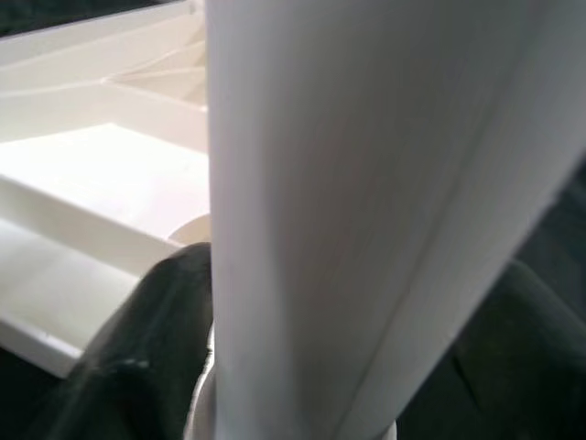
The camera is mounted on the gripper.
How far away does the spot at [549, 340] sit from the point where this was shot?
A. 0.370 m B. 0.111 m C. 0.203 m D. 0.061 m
D
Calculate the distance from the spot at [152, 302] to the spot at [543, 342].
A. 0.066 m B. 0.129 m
A
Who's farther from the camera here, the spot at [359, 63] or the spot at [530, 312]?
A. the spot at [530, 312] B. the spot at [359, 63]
A
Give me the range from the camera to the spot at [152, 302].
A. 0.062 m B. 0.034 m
A
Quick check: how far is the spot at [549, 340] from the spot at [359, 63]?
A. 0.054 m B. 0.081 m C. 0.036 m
A
